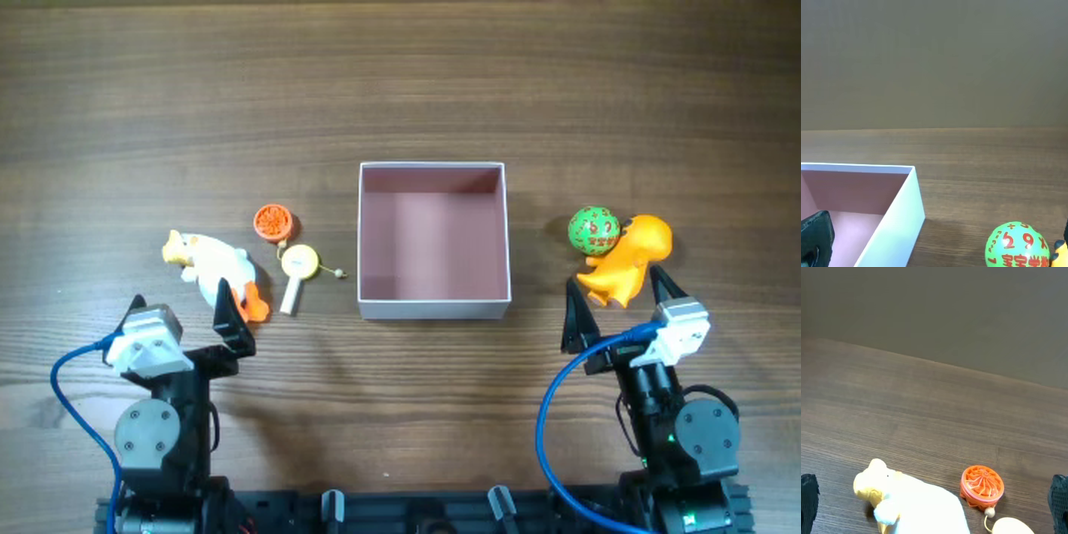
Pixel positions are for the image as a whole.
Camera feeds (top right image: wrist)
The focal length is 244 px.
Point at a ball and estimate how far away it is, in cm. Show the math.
Pixel: (1017, 247)
Opposite edges: (985, 245), (1048, 245)
Span in the image = 1048 - 985 = 63 px
True span: about 6.1 cm
Depth = focal length * true span / span in the image = 244 * 6.1 / 63 = 23.6 cm
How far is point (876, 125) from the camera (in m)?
0.695
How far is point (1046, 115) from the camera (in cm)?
59.8
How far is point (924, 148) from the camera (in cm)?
56.9
